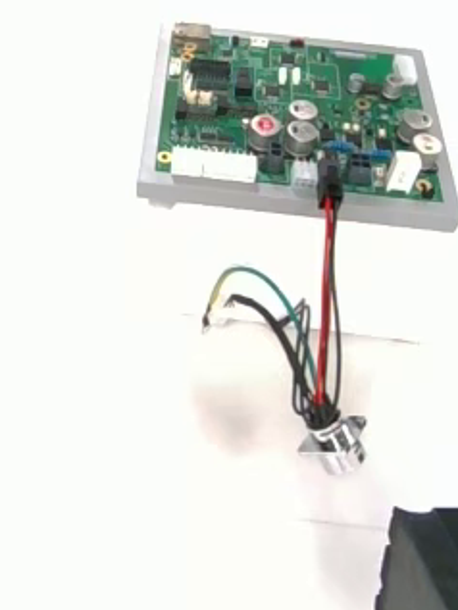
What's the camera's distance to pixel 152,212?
47.6 centimeters.
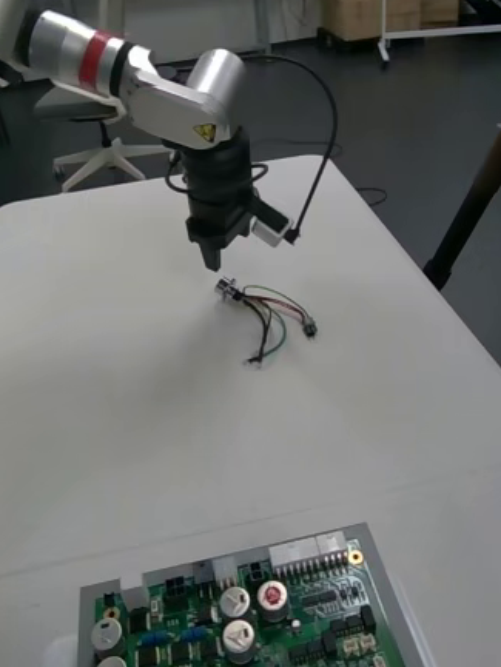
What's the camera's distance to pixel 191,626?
37.8 centimeters.
